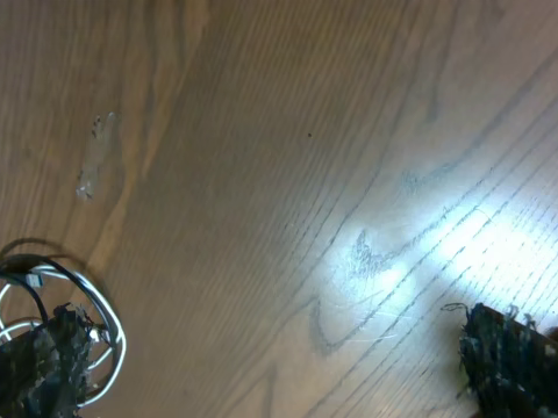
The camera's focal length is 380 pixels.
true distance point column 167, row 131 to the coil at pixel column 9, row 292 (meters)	0.237
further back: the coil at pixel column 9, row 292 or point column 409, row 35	coil at pixel column 9, row 292
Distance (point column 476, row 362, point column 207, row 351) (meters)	0.313
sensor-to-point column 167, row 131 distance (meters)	0.296
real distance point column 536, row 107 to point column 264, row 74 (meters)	0.195
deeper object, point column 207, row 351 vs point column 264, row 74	point column 207, row 351
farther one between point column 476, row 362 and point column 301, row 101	point column 301, row 101
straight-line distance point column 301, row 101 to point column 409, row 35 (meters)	0.086
